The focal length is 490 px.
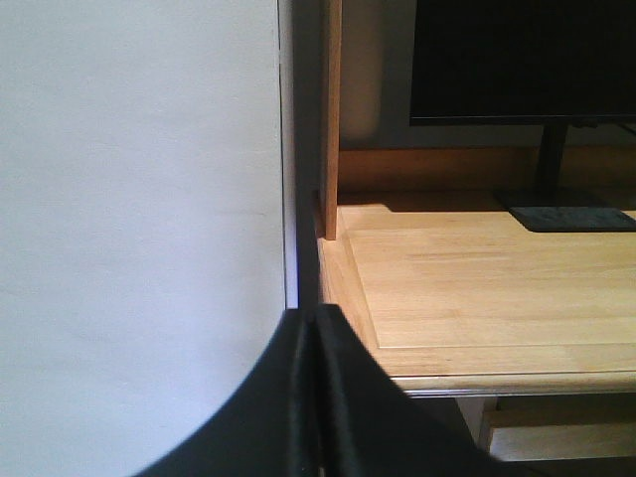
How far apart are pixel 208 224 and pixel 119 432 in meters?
0.421

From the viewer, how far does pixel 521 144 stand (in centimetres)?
92.7

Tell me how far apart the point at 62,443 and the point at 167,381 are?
0.228 metres

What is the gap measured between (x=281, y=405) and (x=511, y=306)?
21.26 inches

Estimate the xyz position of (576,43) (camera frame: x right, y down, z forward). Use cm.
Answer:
(37.8, -24.4, 69.7)

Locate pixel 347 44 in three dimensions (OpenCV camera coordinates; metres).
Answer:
(0.070, -0.304, 0.866)

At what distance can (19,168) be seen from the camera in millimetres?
668

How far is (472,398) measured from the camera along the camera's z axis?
49.3cm

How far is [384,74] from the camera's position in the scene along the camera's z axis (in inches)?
35.11

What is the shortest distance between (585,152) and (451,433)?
3.266 ft

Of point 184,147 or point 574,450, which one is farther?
point 184,147

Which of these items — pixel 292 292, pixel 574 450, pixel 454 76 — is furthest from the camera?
pixel 292 292

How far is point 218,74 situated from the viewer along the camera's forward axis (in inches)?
24.77

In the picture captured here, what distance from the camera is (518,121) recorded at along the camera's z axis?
0.736m

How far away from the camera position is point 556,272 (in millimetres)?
630

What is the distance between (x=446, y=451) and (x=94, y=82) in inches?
26.17

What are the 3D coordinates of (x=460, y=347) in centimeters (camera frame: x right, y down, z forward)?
(15.2, 12.9, 49.0)

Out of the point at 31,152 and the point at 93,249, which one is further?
the point at 93,249

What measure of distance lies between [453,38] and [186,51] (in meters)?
0.366

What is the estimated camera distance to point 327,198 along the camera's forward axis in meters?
0.709

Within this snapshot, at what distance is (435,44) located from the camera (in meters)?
0.696

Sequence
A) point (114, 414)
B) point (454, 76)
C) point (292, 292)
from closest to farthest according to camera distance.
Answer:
point (454, 76) < point (292, 292) < point (114, 414)
